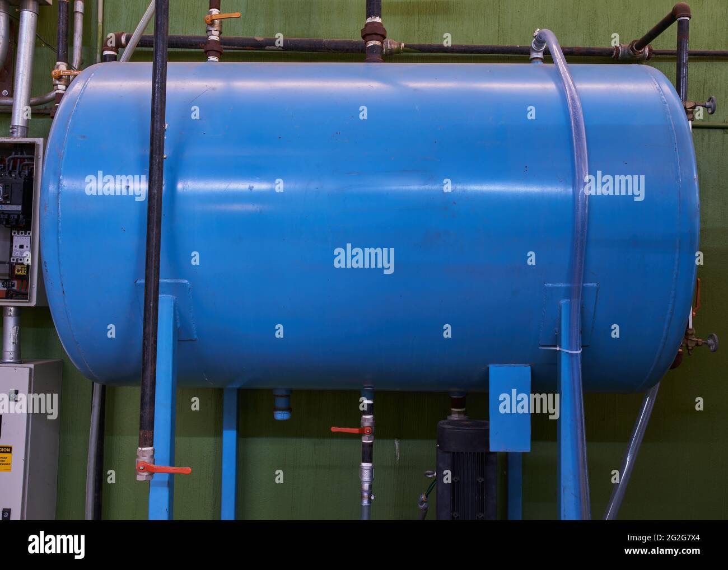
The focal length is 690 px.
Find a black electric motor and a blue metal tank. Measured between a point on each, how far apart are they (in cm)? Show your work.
Black electric motor: at (465, 472), depth: about 208.5 cm
Blue metal tank: at (388, 195), depth: about 187.8 cm
Gap across the image: about 85.0 cm
Depth gap = 208.5 - 187.8 = 20.7 cm
Total distance = sqrt(gap across the image^2 + depth gap^2) = sqrt(85.0^2 + 20.7^2) = 87.5 cm
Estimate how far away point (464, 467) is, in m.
2.09
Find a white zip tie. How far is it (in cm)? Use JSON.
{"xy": [561, 349], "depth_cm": 188.8}
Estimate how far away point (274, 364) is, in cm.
199.9
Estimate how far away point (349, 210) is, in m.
1.88
